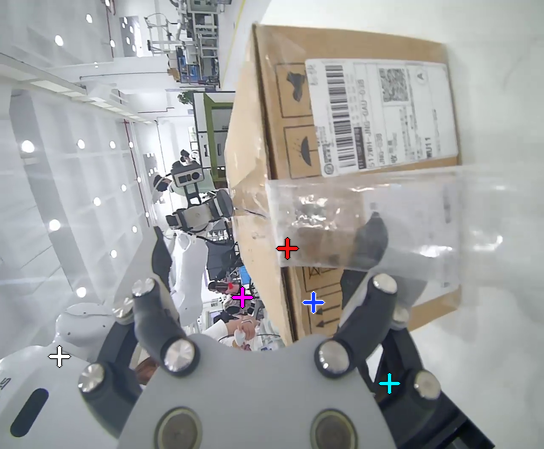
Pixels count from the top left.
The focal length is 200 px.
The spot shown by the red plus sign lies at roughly 101 mm from the camera.
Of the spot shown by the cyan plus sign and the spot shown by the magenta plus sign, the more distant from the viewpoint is the spot shown by the magenta plus sign.
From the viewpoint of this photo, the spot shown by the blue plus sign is 141 mm away.
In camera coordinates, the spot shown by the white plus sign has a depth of 327 mm.
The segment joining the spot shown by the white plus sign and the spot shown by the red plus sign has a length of 495 mm.
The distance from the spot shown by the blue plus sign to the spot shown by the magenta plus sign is 4308 mm.
